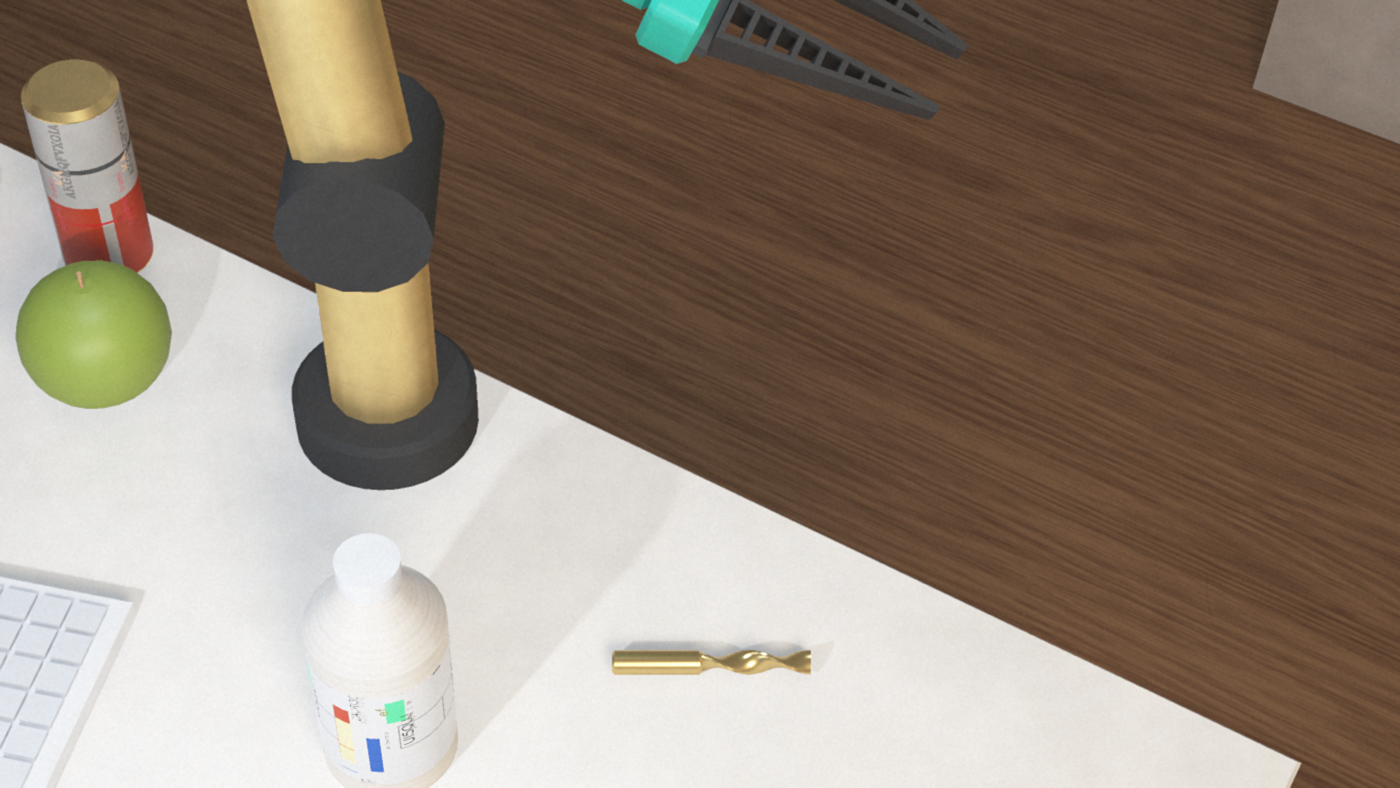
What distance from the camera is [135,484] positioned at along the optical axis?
1178mm

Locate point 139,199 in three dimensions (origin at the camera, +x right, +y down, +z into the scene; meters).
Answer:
(-0.326, -0.113, 1.252)

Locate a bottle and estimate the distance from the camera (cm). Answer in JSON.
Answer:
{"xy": [381, 669], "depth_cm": 97.4}

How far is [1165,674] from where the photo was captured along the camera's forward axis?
2.12 metres

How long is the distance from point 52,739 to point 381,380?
0.809 feet

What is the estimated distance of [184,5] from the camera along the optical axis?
8.992ft

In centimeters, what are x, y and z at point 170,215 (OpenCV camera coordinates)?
(-61.3, -20.7, 248.9)

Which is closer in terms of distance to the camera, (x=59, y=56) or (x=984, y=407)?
(x=984, y=407)

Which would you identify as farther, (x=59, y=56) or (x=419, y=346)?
(x=59, y=56)

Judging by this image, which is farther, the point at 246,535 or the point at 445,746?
the point at 246,535

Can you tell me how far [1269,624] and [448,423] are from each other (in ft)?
4.06

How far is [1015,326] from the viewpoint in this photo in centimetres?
242.1

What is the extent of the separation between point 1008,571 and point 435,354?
1140 mm

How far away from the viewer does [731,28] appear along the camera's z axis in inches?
108.27

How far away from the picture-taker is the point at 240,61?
2673 mm

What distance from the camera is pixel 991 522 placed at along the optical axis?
223.4 centimetres

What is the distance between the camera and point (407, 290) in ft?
3.61

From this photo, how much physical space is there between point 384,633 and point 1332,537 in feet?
4.92
